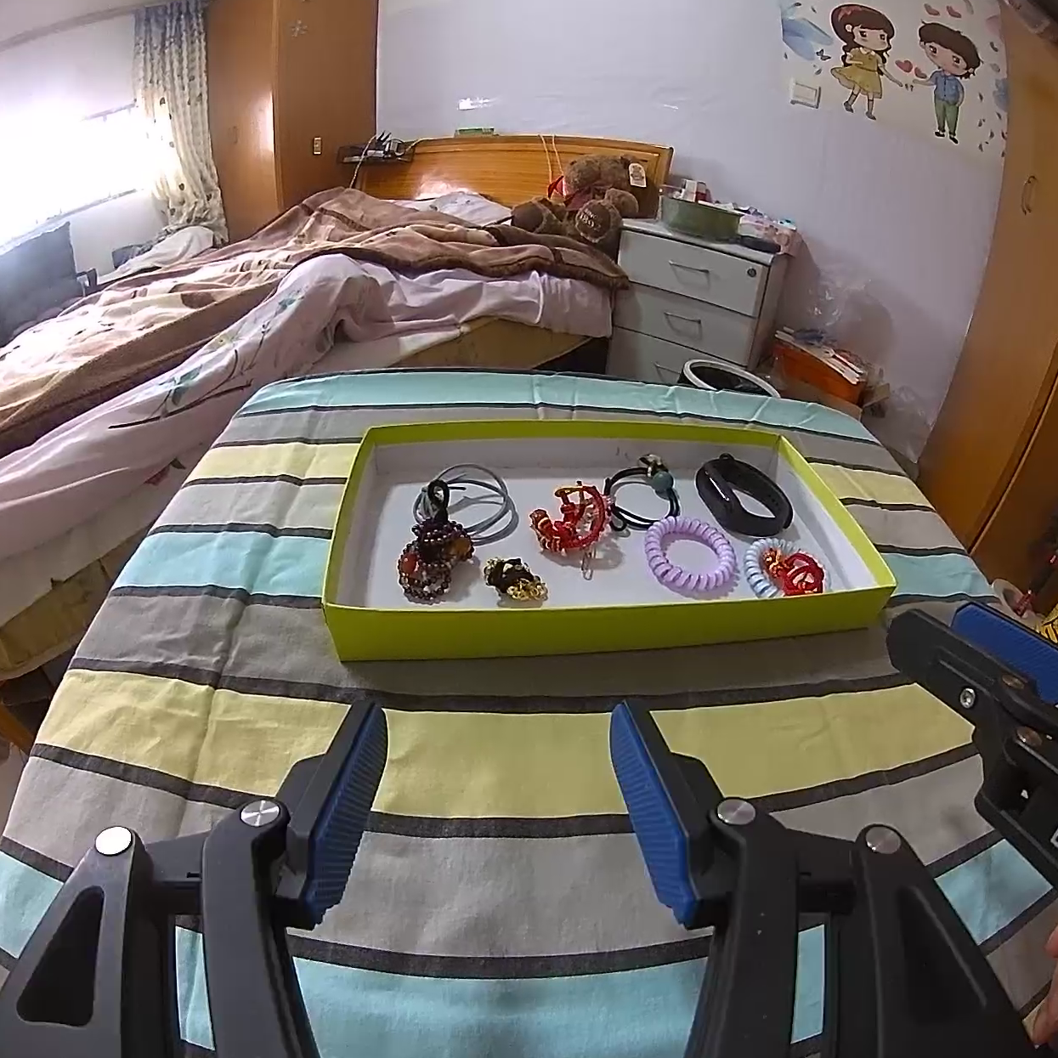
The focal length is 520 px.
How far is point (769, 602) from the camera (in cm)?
20.7
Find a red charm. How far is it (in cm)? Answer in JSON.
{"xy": [785, 569], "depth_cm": 24.5}
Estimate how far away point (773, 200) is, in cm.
112.1
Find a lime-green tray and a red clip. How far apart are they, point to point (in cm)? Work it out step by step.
Lime-green tray: at (594, 630), depth ≈ 21.0 cm
Red clip: at (570, 514), depth ≈ 26.7 cm
Gap in the image plane ≈ 5.4 cm
Depth gap = 26.7 - 21.0 = 5.7 cm
Total distance = sqrt(gap in the image plane^2 + depth gap^2) = sqrt(5.4^2 + 5.7^2) = 7.9 cm
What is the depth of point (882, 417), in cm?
129.3
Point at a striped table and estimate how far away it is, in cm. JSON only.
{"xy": [509, 847], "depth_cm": 16.3}
